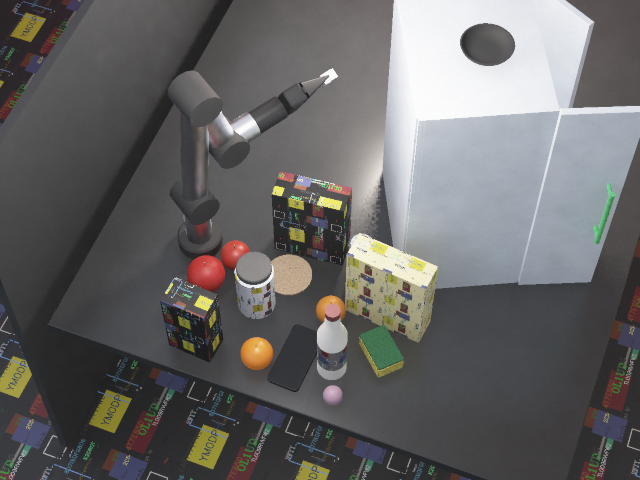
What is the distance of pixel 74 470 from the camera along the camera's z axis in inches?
127.04

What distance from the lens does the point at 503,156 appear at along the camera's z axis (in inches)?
93.00

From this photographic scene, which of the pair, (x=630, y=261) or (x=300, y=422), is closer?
(x=630, y=261)

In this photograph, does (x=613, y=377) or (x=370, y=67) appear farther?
(x=613, y=377)

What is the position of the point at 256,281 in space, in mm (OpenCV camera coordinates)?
(-127, 83, 2576)

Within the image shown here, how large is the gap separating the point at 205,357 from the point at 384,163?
595 mm

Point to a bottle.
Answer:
(332, 345)

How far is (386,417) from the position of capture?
257.9cm

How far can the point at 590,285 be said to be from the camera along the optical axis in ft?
9.01

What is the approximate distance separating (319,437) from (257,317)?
2.263ft

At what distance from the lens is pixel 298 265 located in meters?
2.77

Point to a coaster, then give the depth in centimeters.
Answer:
(291, 274), 275.6 centimeters

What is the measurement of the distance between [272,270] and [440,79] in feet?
1.83

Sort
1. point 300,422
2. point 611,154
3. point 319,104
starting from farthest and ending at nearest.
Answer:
point 300,422
point 319,104
point 611,154

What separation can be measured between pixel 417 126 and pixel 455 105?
76mm

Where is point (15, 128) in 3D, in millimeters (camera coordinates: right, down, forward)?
(-573, -210, 2431)

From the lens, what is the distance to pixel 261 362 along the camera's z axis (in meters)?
2.60

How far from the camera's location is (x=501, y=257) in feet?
8.72

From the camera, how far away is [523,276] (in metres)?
2.71
